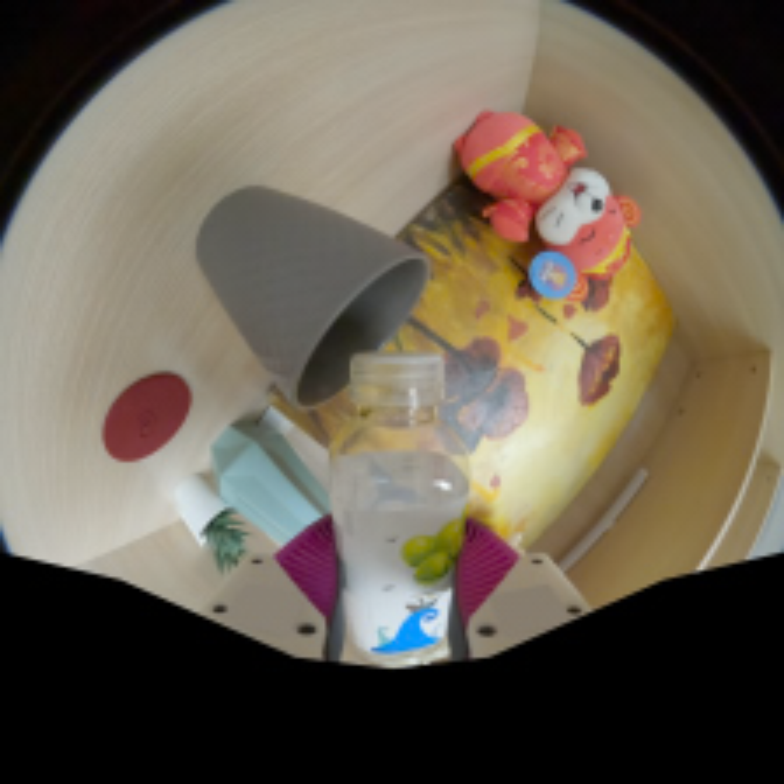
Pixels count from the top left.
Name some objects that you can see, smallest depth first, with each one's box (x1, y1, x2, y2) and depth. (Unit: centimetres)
1. gray cup: [196, 186, 430, 410]; 9.4 cm
2. red round coaster: [102, 374, 192, 462]; 17.1 cm
3. red plush toy: [455, 112, 640, 301]; 21.6 cm
4. small potted plant: [175, 476, 248, 574]; 26.6 cm
5. light blue vase: [210, 424, 329, 546]; 28.2 cm
6. yellow floral placemat: [287, 182, 676, 546]; 33.4 cm
7. white stick: [560, 469, 648, 570]; 34.4 cm

